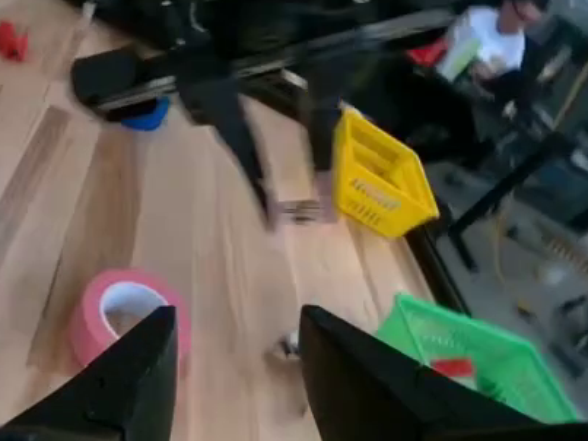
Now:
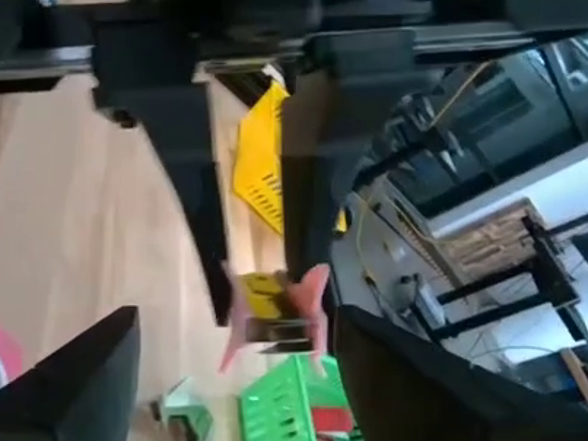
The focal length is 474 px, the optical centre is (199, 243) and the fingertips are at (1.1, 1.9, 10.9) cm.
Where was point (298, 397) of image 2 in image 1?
[412, 347]
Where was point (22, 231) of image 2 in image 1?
[164, 234]
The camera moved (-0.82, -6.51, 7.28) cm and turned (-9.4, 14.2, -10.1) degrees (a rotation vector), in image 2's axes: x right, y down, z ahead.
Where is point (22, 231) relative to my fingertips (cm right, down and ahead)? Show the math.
Match in image 1: (164, 234)
Lens distortion: small
With the camera's turn undone = (164, 234) rotated by (9.4, -14.2, 10.1) degrees = (49, 135)
Parallax in y = 135 - 231 = -96 px
Pixels from centre = 135 - 243 = -108 px
Depth = (focal length * move down - pixels from centre * move ahead) / parallax = (474 * (-6.51) - (-108) * 7.28) / (-96) = (-3085.74 - (-786.24)) / (-96) = -2299.5 / (-96) = 24.0 cm
Right of the camera = (x - centre x) * depth / focal length = (22 - 199) * 24.0 / 474 = -9.0 cm
Down from the camera = (y - centre y) * depth / focal length = (231 - 243) * 24.0 / 474 = -0.6 cm
From the fingertips = (right, down, depth) - fingertips = (-9.0, -0.6, 24.0) - (1.1, 1.9, 10.9) = (-10.1, -2.5, 13.1) cm
Between the fingers? no
